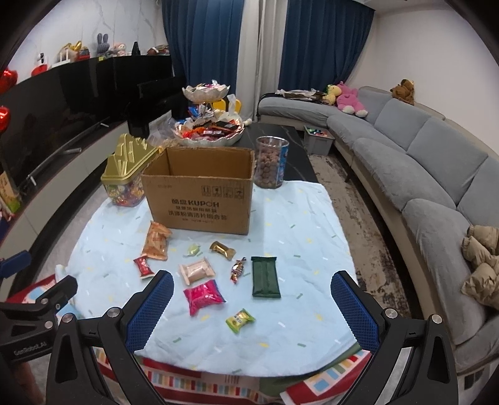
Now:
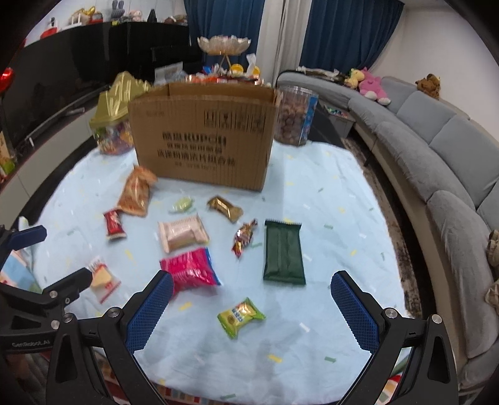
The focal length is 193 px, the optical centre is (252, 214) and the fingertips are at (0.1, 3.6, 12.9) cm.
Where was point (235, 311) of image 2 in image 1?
[236, 317]
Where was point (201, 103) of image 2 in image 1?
[198, 180]
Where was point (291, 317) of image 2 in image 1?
[272, 318]
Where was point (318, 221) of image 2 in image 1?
[289, 252]
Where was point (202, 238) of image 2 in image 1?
[211, 273]
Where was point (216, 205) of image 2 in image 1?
[216, 249]
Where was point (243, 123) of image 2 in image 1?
[229, 193]
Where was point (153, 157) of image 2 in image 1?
[165, 215]
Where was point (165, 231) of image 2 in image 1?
[184, 271]
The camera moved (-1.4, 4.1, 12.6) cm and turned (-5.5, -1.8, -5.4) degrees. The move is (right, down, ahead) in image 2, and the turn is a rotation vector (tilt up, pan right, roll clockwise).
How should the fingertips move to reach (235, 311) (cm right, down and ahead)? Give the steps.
Same point in image 1: (236, 317)
Lens distortion: too large to triangulate
Depth by eye ≈ 18.1 cm
Right of the camera ≈ -1.7 cm
Down from the camera ≈ 10.1 cm
From the fingertips = (right, down, depth) - fingertips = (-1.7, 10.1, 18.1) - (0.1, 3.6, 12.9) = (-1.8, 6.5, 5.2) cm
Between the fingers? no
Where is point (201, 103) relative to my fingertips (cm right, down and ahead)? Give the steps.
Same point in image 1: (198, 180)
Lens distortion: too large to triangulate
Depth by eye ≈ 21.4 cm
Right of the camera ≈ -6.6 cm
Down from the camera ≈ -14.4 cm
From the fingertips = (right, down, depth) - fingertips = (-6.6, -14.4, 21.4) - (0.1, 3.6, 12.9) = (-6.7, -18.0, 8.5) cm
Between the fingers? no
